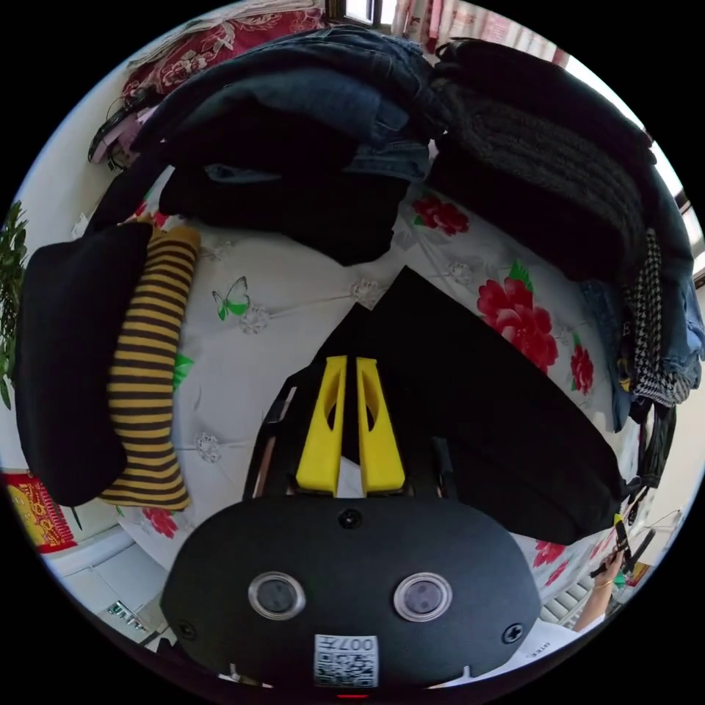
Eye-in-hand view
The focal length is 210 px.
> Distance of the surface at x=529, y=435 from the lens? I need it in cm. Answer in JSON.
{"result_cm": 16.7}
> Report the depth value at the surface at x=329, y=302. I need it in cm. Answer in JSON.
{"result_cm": 18.0}
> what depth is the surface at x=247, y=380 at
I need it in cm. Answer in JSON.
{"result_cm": 16.7}
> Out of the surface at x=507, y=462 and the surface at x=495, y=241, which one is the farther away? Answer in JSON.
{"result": "surface at x=495, y=241"}
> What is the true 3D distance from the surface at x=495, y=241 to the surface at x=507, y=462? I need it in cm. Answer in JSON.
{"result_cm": 26.1}
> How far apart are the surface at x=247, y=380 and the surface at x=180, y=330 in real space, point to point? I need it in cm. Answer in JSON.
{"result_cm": 10.0}
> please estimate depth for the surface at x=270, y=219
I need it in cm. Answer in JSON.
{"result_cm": 16.9}
